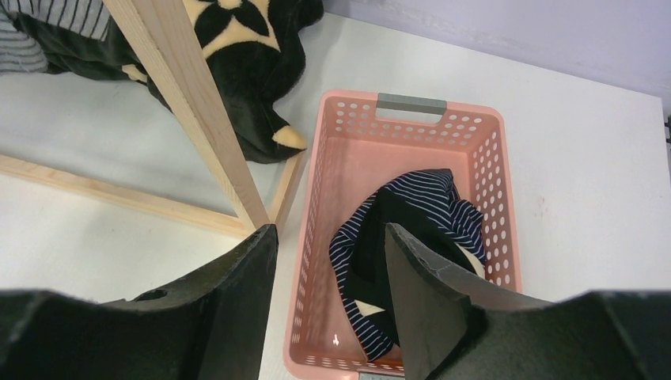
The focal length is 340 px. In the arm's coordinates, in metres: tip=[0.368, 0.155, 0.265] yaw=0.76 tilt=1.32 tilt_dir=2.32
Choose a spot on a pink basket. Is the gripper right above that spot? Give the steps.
Pink basket: pixel (371, 148)
Going straight down, the gripper lands at: (322, 302)
Gap right in the picture ≈ 0.062 m
Gap up in the picture ≈ 0.195 m
Picture right, in the arm's axes = (cos(yaw), sin(yaw)) = (cos(0.76), sin(0.76)) = (0.725, 0.689)
Picture up, in the arm's axes = (-sin(yaw), cos(yaw)) = (-0.689, 0.725)
Move = gap right × picture right + gap up × picture up = 0.062 × (0.725, 0.689) + 0.195 × (-0.689, 0.725) = (-0.089, 0.184) m
Target = tip + move = (0.368, 0.155) + (-0.089, 0.184) = (0.279, 0.339) m
Length of the move = √((-0.089)² + 0.184²) = 0.204 m
Lined up (within 0.02 m)? 0.204 ≥ 0.02, so no
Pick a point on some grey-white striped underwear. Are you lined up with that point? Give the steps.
Grey-white striped underwear: pixel (80, 16)
Going straight down, the gripper lands at: (322, 302)
Gap right in the picture ≈ -0.272 m
Gap up in the picture ≈ 0.282 m
Picture right, in the arm's axes = (cos(yaw), sin(yaw)) = (cos(0.76), sin(0.76)) = (0.725, 0.689)
Picture up, in the arm's axes = (-sin(yaw), cos(yaw)) = (-0.689, 0.725)
Move = gap right × picture right + gap up × picture up = -0.272 × (0.725, 0.689) + 0.282 × (-0.689, 0.725) = (-0.391, 0.017) m
Target = tip + move = (0.368, 0.155) + (-0.391, 0.017) = (-0.023, 0.172) m
Length of the move = √((-0.391)² + 0.017²) = 0.391 m
Lined up (within 0.02 m)? 0.391 ≥ 0.02, so no
